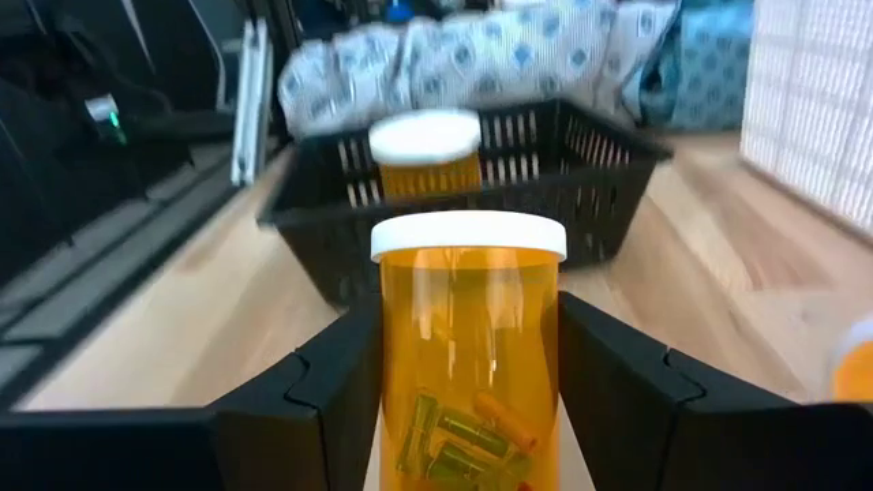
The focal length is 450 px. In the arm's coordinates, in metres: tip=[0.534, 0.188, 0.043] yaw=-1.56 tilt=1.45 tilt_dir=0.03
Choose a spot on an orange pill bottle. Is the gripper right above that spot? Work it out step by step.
Orange pill bottle: pixel (468, 358)
Going straight down, the gripper lands at: (497, 449)
Offset right in the picture ≈ -0.002 m
Offset up in the picture ≈ -0.024 m (measured parallel to the ground, though from here the point appears above the landing spot)
Picture right, in the arm's axes = (cos(yaw), sin(yaw)) = (cos(-1.56), sin(-1.56)) = (0.011, -1.000)
Picture up, in the arm's axes = (-sin(yaw), cos(yaw)) = (1.000, 0.011)
Move = offset right × picture right + offset up × picture up = -0.002 × (0.011, -1.000) + (-0.024) × (1.000, 0.011) = (-0.024, 0.002) m
New position = tip + move = (0.534, 0.188) + (-0.024, 0.002) = (0.510, 0.190) m
Distance to move = √((-0.024)² + 0.002²) = 0.024 m
Lined up (within 0.02 m)? 0.024 ≥ 0.02, so no
